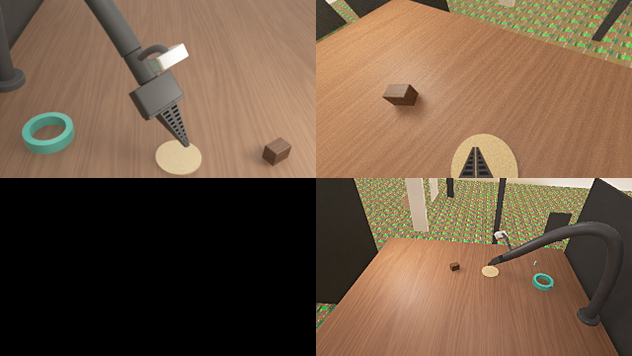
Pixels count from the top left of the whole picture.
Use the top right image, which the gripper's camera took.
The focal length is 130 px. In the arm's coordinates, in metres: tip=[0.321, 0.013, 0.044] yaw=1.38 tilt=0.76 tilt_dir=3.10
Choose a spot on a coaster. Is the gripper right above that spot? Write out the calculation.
Coaster: at (492, 154)
Spot straight below the gripper: (479, 154)
Offset right in the picture ≈ 0.019 m
Offset up in the picture ≈ 0.000 m
Picture right, in the arm's axes = (cos(yaw), sin(yaw)) = (cos(1.38), sin(1.38)) = (0.190, 0.982)
Picture up, in the arm's axes = (-sin(yaw), cos(yaw)) = (-0.982, 0.190)
Move = offset right * picture right + offset up * picture up = 0.019 * (0.190, 0.982) + 0.000 * (-0.982, 0.190) = (0.004, 0.019) m
Target = tip + move = (0.321, 0.013) + (0.004, 0.019) = (0.325, 0.032) m
Length of the move = sqrt(0.004^2 + 0.019^2) = 0.019 m
Lined up (within 0.02 m)? 0.019 < 0.02, so yes
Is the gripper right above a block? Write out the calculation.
Block: at (401, 94)
Spot straight below the gripper: (479, 154)
Offset right in the picture ≈ -0.133 m
Offset up in the picture ≈ 0.098 m
Picture right, in the arm's axes = (cos(yaw), sin(yaw)) = (cos(1.38), sin(1.38)) = (0.190, 0.982)
Picture up, in the arm's axes = (-sin(yaw), cos(yaw)) = (-0.982, 0.190)
Move = offset right * picture right + offset up * picture up = -0.133 * (0.190, 0.982) + 0.098 * (-0.982, 0.190) = (-0.122, -0.112) m
Target = tip + move = (0.321, 0.013) + (-0.122, -0.112) = (0.199, -0.099) m
Length of the move = sqrt((-0.122)^2 + (-0.112)^2) = 0.166 m
Lined up (within 0.02 m)? 0.166 >= 0.02, so no
